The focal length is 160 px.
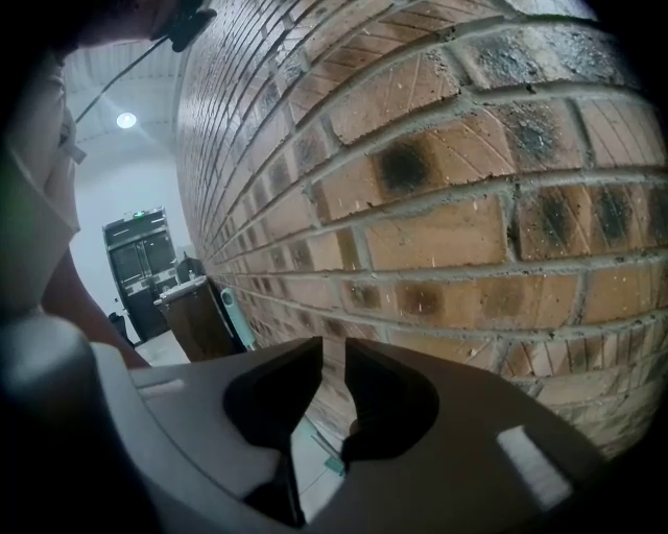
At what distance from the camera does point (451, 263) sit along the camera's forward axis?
10.7cm

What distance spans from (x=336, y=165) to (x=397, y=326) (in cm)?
18.0

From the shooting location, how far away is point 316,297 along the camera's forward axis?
23.8 cm

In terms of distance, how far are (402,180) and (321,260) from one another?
12.9cm

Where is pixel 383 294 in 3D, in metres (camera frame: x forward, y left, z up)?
(0.158, -0.050, -0.034)

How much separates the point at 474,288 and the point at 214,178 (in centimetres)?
66.1

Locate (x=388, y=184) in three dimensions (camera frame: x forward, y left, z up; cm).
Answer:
(11.7, -4.4, 6.4)

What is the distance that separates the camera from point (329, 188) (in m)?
0.155

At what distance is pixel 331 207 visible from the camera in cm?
16.2

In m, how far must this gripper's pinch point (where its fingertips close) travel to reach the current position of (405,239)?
0.100

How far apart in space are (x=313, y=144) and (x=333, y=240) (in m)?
0.109

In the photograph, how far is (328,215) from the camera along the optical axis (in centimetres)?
16.9

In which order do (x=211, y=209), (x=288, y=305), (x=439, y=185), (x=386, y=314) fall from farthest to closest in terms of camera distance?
(x=211, y=209) > (x=288, y=305) > (x=386, y=314) > (x=439, y=185)

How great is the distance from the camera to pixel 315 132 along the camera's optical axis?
14.0 centimetres

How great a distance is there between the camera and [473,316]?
0.342 feet

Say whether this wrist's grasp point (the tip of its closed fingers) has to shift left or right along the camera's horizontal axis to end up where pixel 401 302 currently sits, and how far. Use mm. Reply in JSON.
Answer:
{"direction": "right", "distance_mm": 73}

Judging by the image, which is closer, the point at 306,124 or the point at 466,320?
the point at 466,320

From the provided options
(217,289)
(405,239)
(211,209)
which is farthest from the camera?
(217,289)

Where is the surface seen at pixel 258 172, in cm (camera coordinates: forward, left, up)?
(23.1, 12.9, 15.1)

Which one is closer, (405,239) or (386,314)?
(405,239)

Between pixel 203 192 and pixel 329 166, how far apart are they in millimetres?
813

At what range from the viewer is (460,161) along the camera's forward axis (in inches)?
3.11

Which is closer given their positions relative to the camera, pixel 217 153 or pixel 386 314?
pixel 386 314

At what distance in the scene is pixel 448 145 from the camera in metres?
0.080

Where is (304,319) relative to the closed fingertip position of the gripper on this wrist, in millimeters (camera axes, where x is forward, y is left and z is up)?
(186, 52, -59)

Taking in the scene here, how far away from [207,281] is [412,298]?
1481 mm

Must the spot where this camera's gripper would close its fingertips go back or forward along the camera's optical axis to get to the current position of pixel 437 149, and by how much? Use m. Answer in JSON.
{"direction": "back", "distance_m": 0.021}
